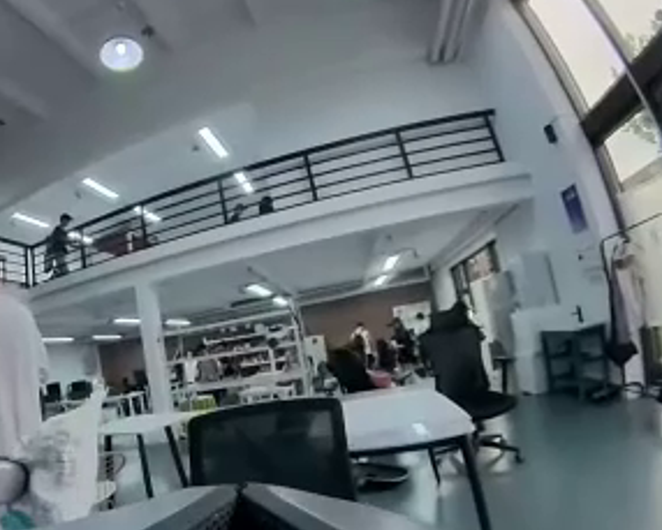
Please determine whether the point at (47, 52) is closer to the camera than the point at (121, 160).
Yes
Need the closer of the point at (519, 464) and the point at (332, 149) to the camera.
point at (519, 464)
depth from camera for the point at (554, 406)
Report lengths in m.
3.35
